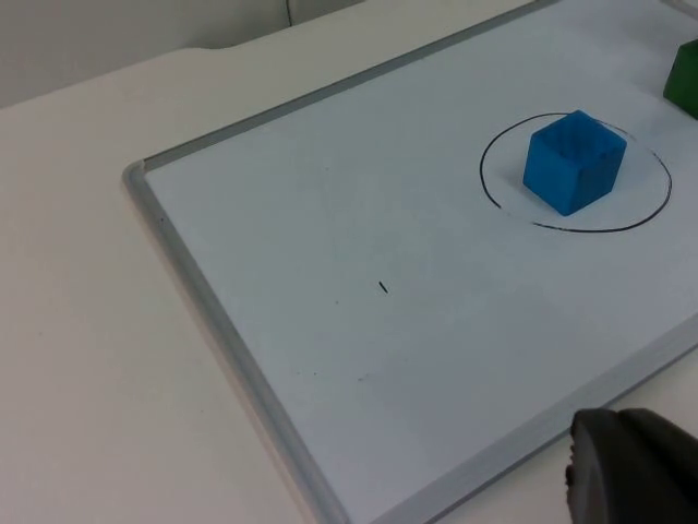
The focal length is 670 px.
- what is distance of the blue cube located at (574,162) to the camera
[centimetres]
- Approximately 48.3 cm.
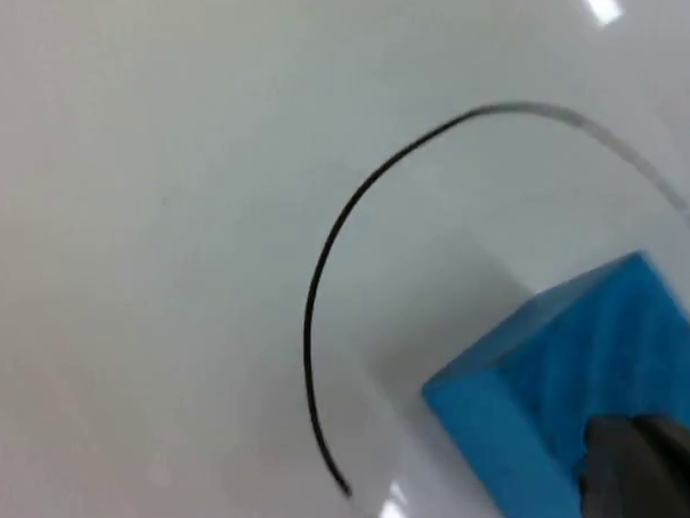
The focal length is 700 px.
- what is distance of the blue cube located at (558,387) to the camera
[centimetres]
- Approximately 16.0 cm.
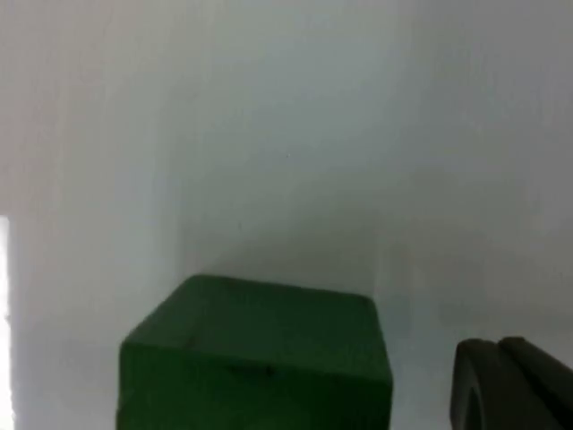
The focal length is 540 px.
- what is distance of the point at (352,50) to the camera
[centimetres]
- Approximately 14.3 cm.
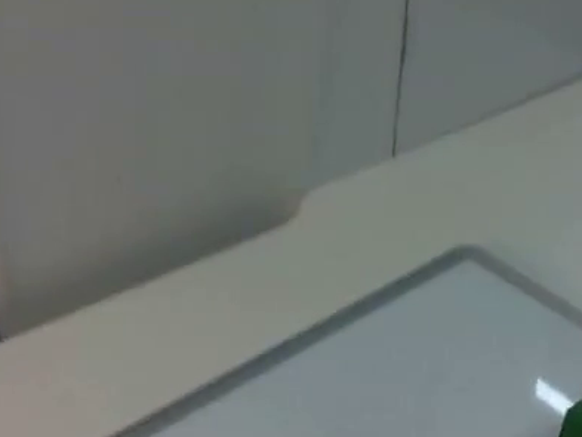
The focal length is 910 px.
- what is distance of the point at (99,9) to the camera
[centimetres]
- Approximately 60.9 cm.
